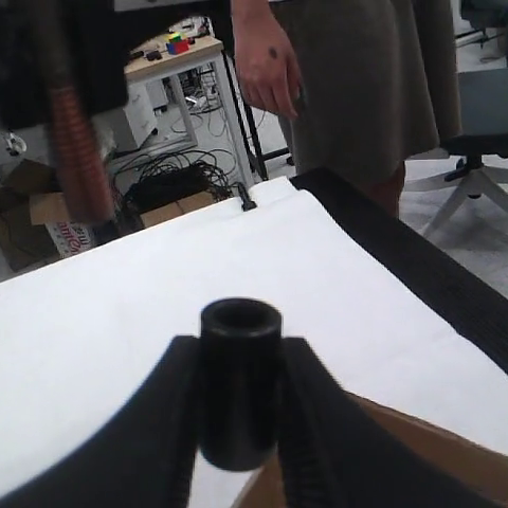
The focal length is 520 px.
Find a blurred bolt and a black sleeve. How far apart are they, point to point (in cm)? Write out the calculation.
Blurred bolt: pixel (74, 143), depth ≈ 10.0 cm
Black sleeve: pixel (239, 395), depth ≈ 10.5 cm
Gap in the image plane ≈ 5.9 cm
Depth gap = 10.5 - 10.0 = 0.5 cm
Straight-line distance = sqrt(gap in the image plane^2 + depth gap^2) = sqrt(5.9^2 + 0.5^2) = 5.9 cm
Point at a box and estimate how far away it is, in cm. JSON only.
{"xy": [453, 455], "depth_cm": 35.9}
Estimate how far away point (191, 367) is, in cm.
9.9
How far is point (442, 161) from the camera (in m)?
2.179
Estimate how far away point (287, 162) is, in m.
2.640
